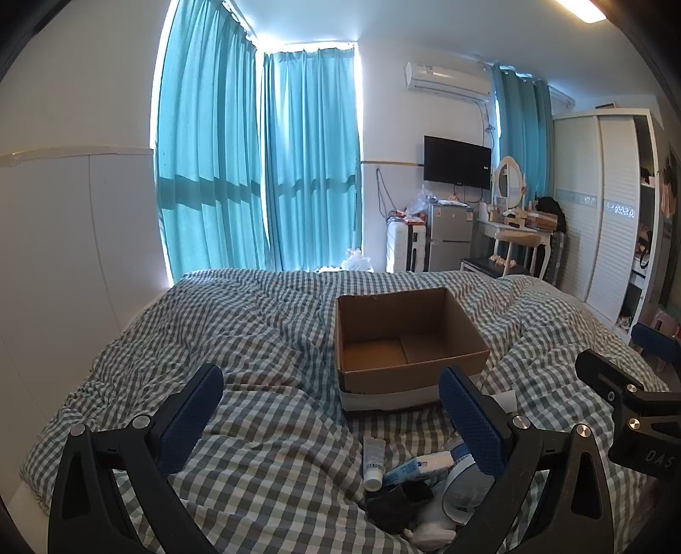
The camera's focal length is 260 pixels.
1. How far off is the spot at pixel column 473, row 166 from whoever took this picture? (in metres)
2.029 metres.
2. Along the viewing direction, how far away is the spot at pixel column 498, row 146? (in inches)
Somewhere near 76.6 inches.
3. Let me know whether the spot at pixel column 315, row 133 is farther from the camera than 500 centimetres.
Nope
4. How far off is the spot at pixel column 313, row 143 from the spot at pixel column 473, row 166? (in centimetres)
Close to 155.1 centimetres.
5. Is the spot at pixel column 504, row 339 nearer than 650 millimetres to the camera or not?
Yep
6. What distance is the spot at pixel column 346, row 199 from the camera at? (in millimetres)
It's about 2414 millimetres away.
